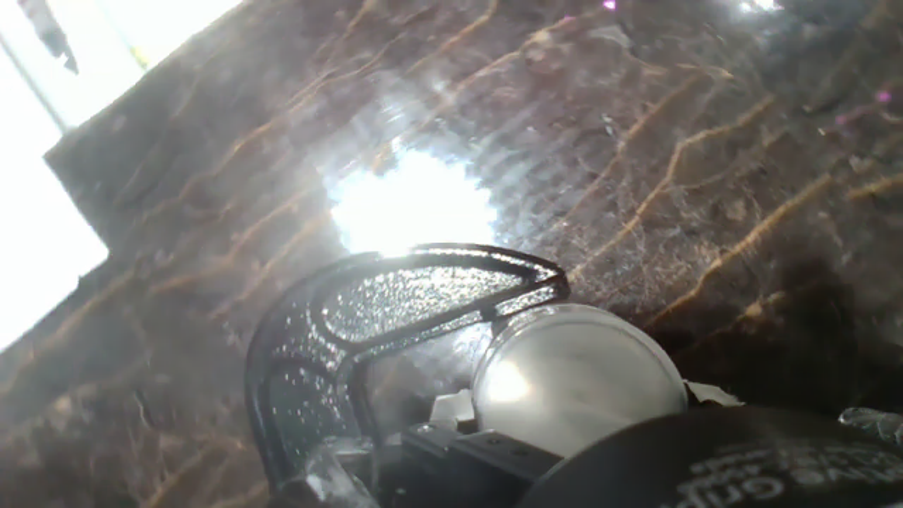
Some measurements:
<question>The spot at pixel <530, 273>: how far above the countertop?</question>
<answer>18 millimeters</answer>
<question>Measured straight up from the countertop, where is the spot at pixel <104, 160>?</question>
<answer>0 millimeters</answer>
